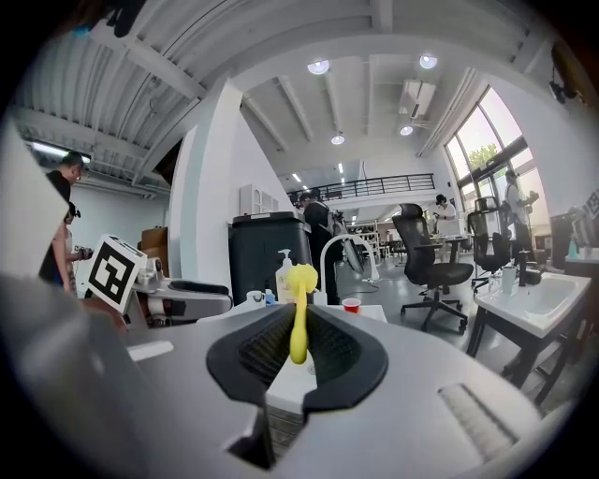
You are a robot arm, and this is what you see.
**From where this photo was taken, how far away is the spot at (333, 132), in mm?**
~5078 millimeters

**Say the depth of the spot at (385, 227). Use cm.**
~533.6 centimeters

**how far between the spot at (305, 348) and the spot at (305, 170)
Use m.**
~6.656 meters

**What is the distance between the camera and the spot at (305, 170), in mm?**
~6036 millimeters

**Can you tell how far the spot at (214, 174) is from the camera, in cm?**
~79.4 centimeters

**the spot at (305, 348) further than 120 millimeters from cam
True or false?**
false

